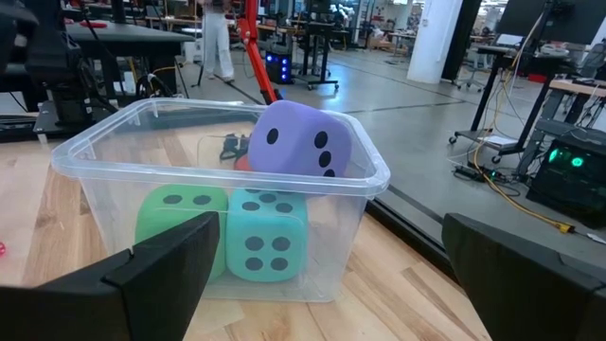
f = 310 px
If the photo were flipped upside down, which of the purple-blue die @ <300, 140> or the green die @ <170, 212> would end up nearer the bottom edge?

The purple-blue die

Coming at the green die @ <170, 212> from the side opposite the gripper: is that from the left or right in the image?

Left

Asked to hand over the left-hand one of the two as seen in the picture, which would you give, the purple-blue die @ <300, 140> or the green die @ <170, 212>?

The green die

